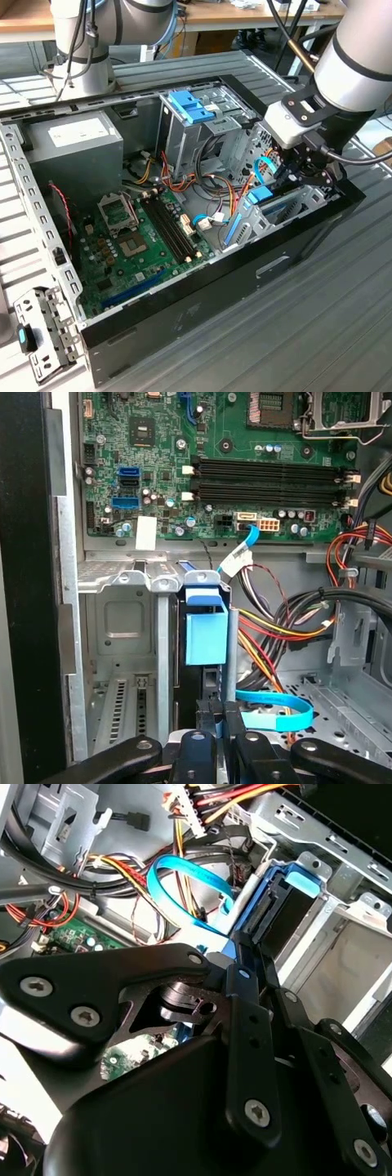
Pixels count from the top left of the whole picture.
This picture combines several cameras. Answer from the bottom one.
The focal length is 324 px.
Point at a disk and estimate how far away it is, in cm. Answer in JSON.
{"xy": [289, 897], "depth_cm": 16.1}
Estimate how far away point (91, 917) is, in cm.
31.6
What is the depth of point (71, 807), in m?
0.238
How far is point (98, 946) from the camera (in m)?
0.311
